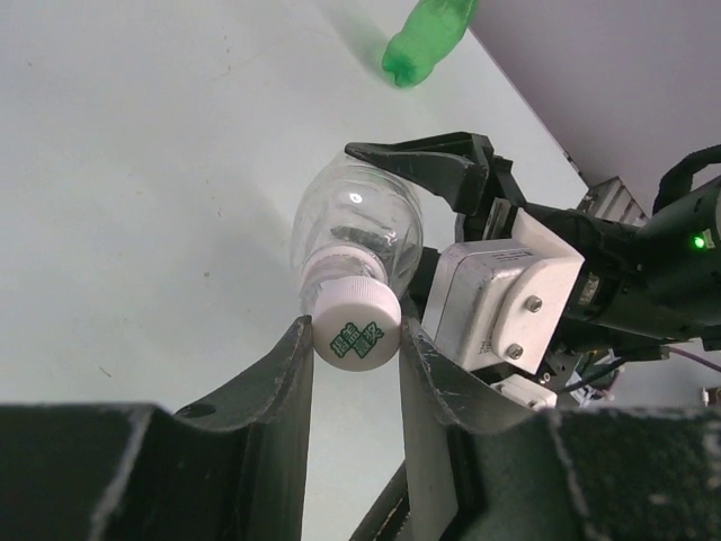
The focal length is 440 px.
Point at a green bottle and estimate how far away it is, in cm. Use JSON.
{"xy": [434, 28], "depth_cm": 46.4}
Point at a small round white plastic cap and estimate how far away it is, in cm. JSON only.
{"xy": [356, 312], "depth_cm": 13.4}
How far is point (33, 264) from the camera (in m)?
0.32
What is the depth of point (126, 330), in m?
0.33
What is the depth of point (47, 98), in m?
0.35
